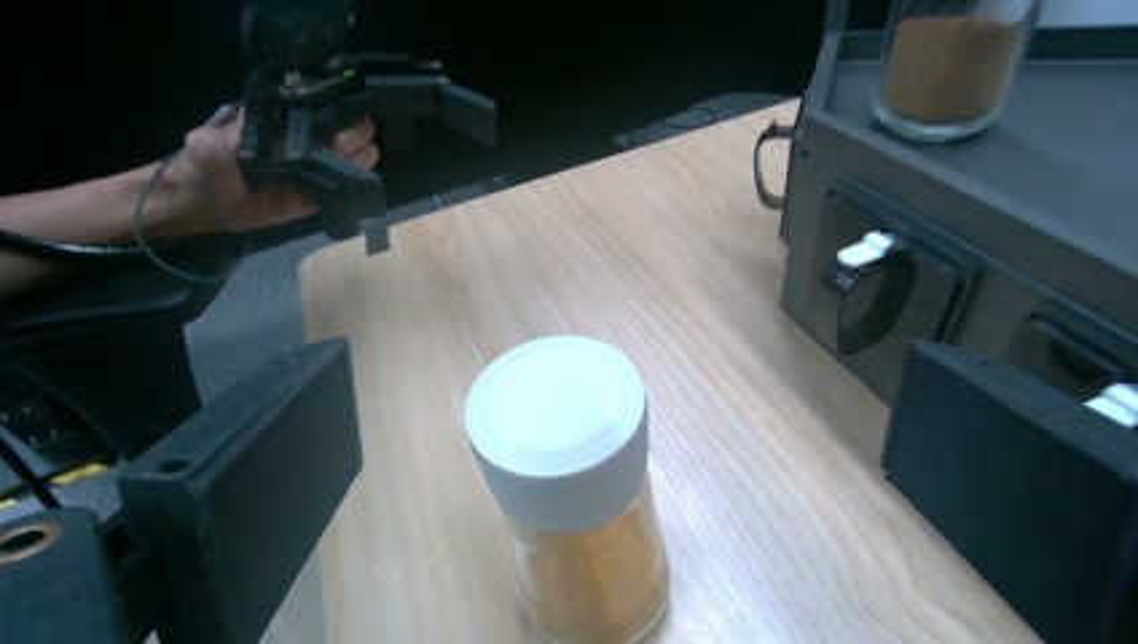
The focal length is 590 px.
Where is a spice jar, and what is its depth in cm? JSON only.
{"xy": [570, 489], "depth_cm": 18.9}
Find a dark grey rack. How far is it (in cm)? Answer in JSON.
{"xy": [940, 202], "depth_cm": 27.0}
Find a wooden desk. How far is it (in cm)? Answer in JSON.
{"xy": [632, 269], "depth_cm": 50.4}
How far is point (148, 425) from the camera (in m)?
0.50
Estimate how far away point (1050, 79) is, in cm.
36.0
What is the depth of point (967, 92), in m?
0.30
